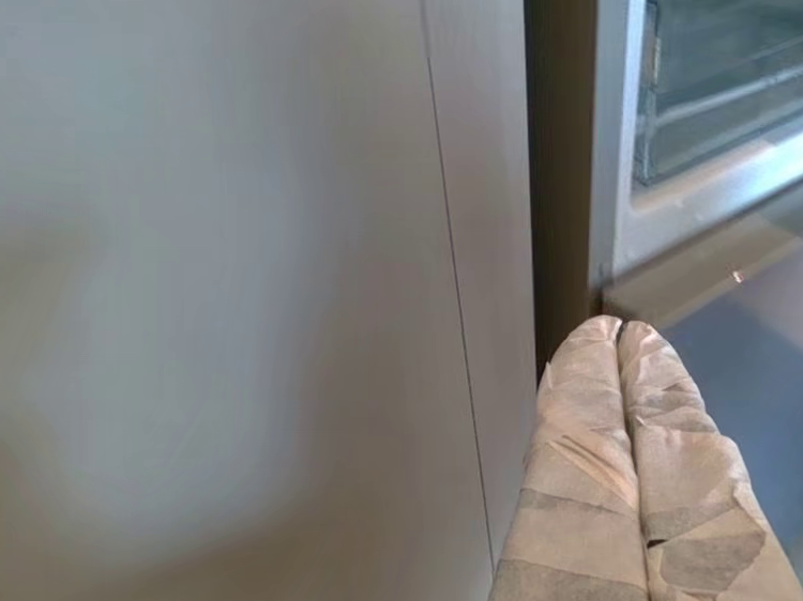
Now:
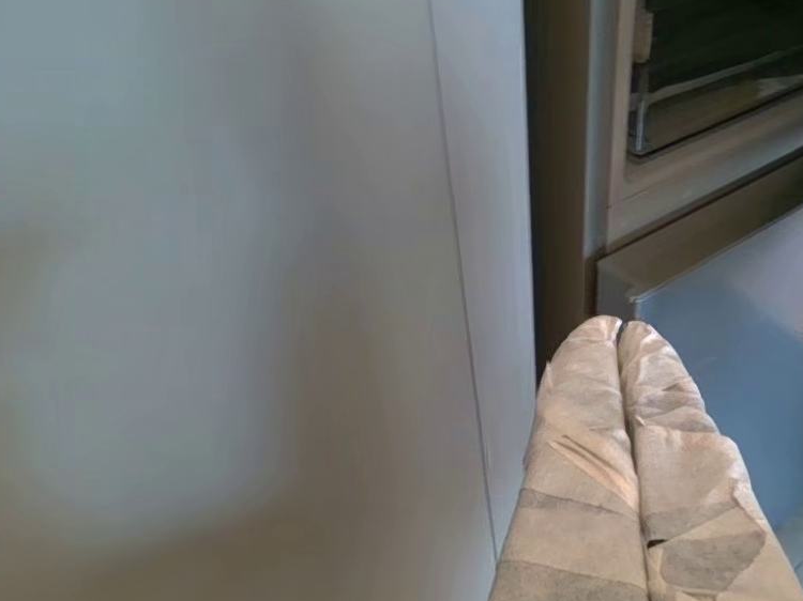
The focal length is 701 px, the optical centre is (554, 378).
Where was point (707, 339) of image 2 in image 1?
[715, 370]
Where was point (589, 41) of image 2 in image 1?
[595, 66]
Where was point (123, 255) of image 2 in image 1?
[93, 304]
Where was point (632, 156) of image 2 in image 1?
[638, 182]
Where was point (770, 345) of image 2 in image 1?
[779, 372]
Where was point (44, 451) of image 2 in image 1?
[9, 512]
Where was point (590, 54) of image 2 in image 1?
[596, 80]
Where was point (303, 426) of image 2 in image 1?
[292, 471]
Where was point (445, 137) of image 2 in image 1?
[443, 169]
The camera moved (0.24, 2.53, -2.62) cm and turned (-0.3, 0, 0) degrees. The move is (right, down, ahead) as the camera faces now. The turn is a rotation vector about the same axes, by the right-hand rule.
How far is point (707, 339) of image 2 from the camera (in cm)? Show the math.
Match in image 1: (715, 370)
Lens distortion: small
Without the rotation = (715, 370) rotated by (0.3, 0, 0) degrees = (715, 366)
Disparity in y = 366 - 339 = 27 px
Pixels from centre = 366 - 378 = -12 px
Depth = (focal length * move down - pixels from centre * move ahead) / disparity = (701 * 2.53 - (-12) * (-2.62)) / 27 = (1773.53 - 31.44) / 27 = 1742.09 / 27 = 64.5 cm
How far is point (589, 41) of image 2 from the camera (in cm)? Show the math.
Match in image 1: (595, 66)
Lens distortion: small
Without the rotation = (595, 66) rotated by (0.3, 0, 0) degrees = (595, 62)
Disparity in y = 62 - 41 = 21 px
Pixels from centre = 62 - 378 = -316 px
Depth = (focal length * move down - pixels from centre * move ahead) / disparity = (701 * 2.53 - (-316) * (-2.62)) / 21 = (1773.53 - 827.92) / 21 = 945.61 / 21 = 45.0 cm
